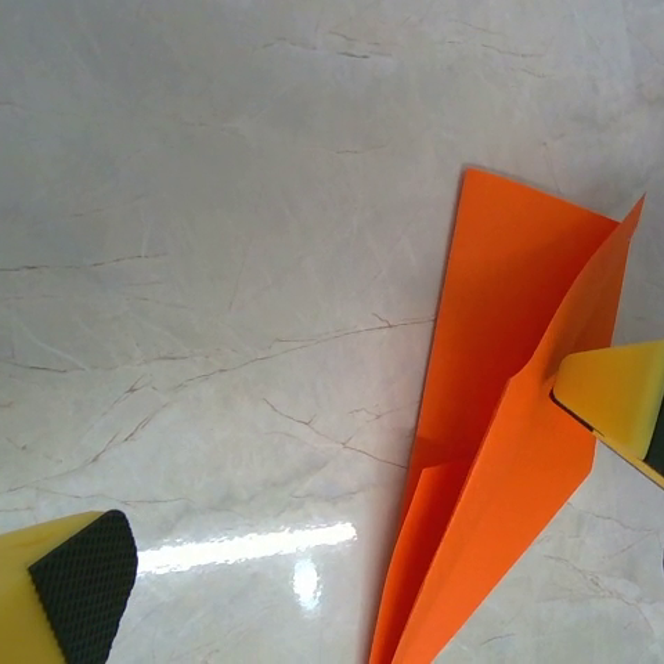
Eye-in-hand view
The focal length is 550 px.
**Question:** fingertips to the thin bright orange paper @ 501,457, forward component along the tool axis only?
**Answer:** 8.4 cm

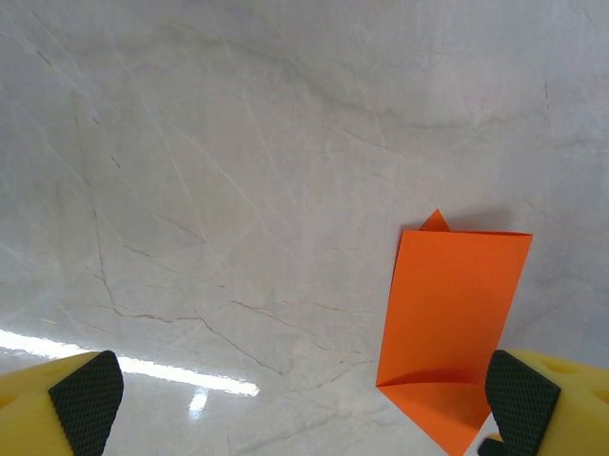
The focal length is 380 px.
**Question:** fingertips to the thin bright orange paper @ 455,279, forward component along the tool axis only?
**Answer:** 13.2 cm

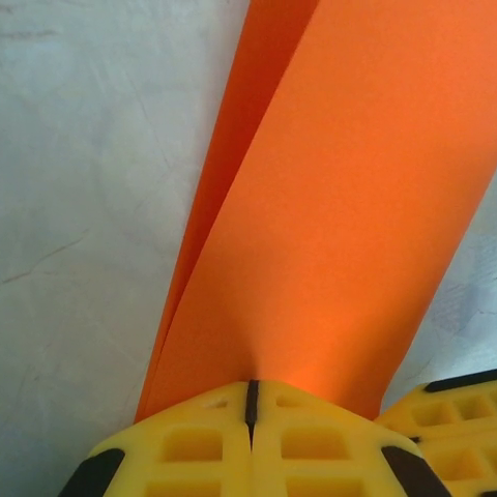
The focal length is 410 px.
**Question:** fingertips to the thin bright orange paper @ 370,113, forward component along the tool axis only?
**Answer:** 1.3 cm

